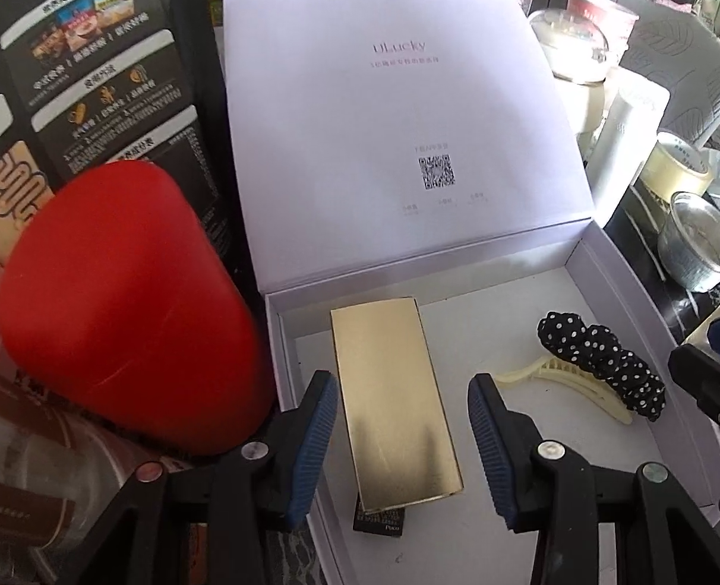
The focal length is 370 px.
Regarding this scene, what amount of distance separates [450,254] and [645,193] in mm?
296

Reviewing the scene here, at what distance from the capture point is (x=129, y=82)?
138 mm

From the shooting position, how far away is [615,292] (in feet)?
0.666

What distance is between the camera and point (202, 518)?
67 mm

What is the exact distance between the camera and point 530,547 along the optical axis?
15.6 cm

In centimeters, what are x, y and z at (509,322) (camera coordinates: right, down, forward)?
(10.2, 2.1, 23.4)

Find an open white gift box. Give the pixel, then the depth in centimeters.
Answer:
(627, 288), 19.1 centimeters

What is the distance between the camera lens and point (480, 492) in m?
0.179

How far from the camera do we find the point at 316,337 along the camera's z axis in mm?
239

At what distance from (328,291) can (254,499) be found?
0.482ft

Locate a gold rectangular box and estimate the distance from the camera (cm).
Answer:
[395,401], 15.7 cm

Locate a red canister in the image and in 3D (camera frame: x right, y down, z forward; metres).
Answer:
(128,312), at (-0.075, 0.007, 0.100)

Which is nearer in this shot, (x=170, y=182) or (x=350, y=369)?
(x=170, y=182)

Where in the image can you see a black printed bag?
(86, 63)

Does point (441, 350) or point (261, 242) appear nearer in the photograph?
point (261, 242)

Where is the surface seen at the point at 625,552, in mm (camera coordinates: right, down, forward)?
(55, 57, 47)

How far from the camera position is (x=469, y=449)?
193 mm

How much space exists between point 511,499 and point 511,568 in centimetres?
15.2

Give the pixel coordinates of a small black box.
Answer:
(380, 523)

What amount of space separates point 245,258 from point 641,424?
0.313 metres

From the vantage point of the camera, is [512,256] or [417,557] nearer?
[417,557]

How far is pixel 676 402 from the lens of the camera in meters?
0.155

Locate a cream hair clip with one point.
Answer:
(570,378)
